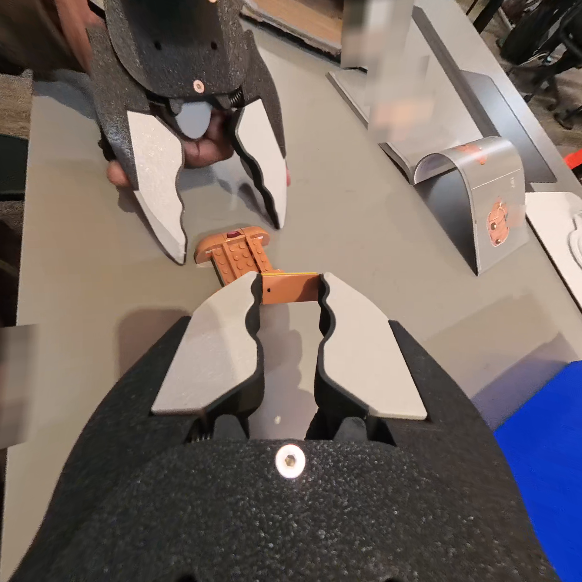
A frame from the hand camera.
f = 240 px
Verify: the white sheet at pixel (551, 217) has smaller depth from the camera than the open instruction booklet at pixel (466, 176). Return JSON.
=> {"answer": false}
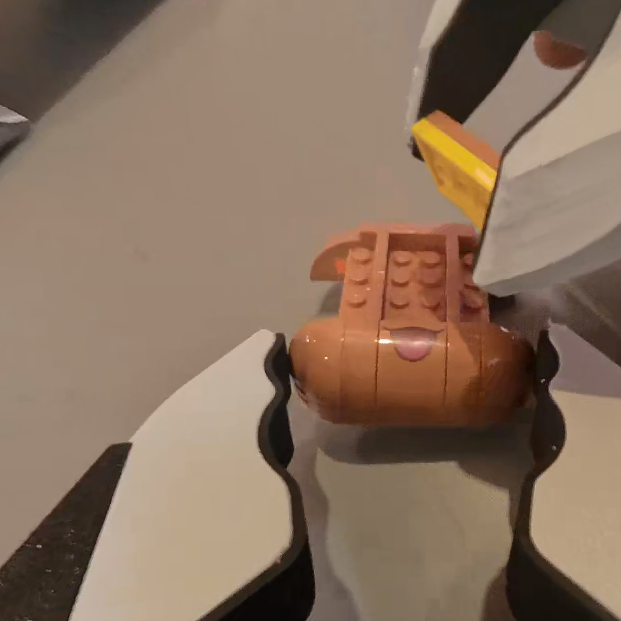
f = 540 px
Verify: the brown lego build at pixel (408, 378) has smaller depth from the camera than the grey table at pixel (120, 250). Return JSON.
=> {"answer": true}
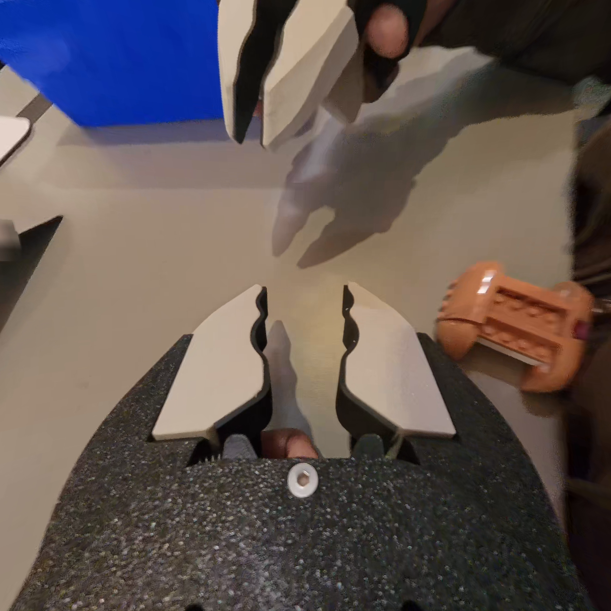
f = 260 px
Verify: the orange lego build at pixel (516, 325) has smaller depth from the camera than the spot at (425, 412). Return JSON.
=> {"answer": false}
